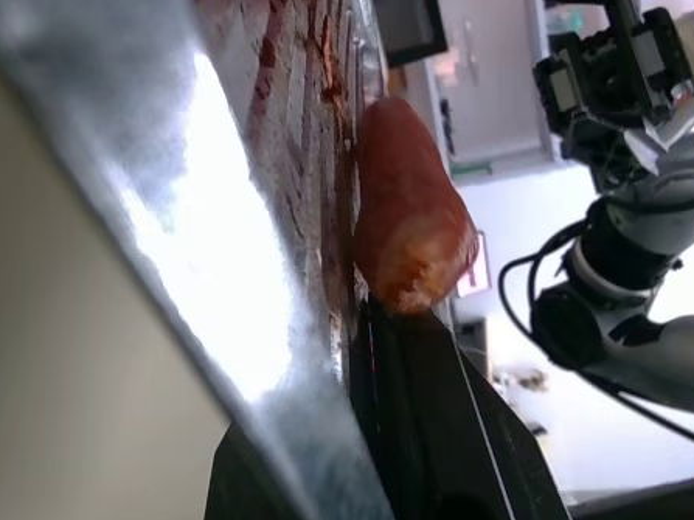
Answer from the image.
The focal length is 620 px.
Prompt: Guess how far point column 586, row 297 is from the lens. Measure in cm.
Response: roughly 41.2 cm

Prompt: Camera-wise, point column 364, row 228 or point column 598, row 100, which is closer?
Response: point column 364, row 228

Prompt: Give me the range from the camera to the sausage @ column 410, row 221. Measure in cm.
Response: roughly 7.8 cm

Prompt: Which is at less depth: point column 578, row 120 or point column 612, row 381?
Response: point column 578, row 120

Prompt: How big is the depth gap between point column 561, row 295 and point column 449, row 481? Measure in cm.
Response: roughly 35.4 cm

